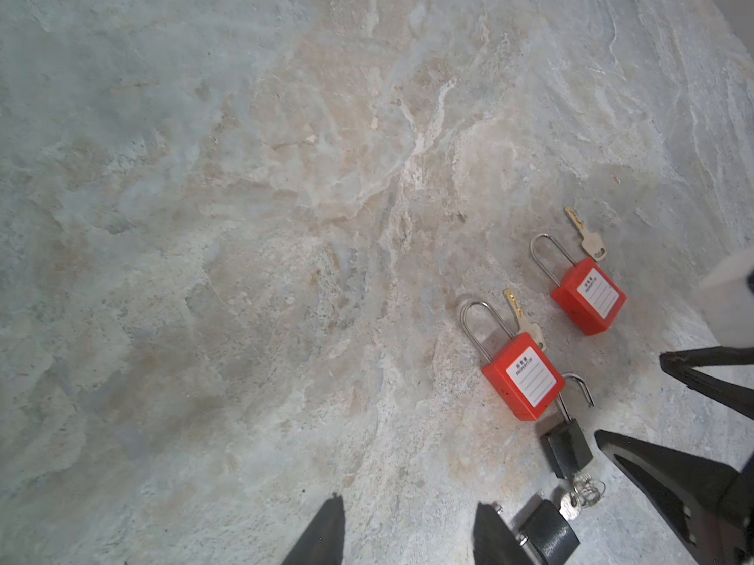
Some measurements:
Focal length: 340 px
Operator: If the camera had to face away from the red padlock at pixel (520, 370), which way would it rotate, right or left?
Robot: left
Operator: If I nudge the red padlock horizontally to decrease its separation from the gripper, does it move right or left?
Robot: left
